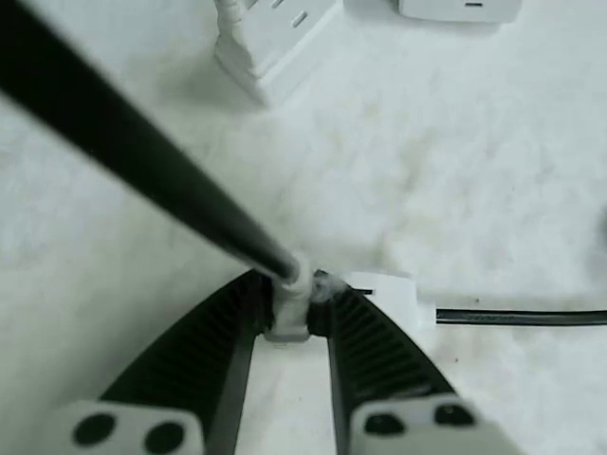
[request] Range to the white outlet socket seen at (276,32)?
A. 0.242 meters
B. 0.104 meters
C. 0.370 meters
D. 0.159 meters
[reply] D.
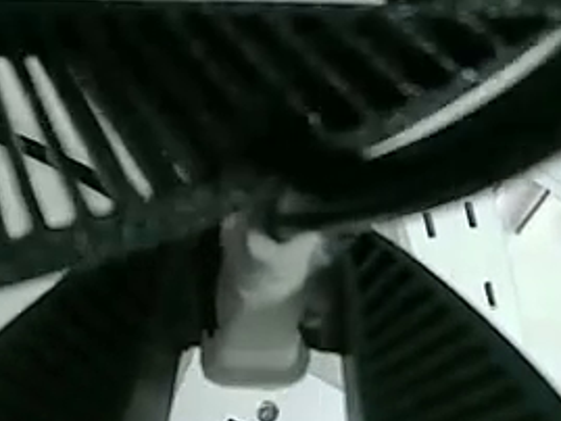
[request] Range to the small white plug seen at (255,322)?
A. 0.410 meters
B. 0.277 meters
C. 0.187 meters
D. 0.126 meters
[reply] D.
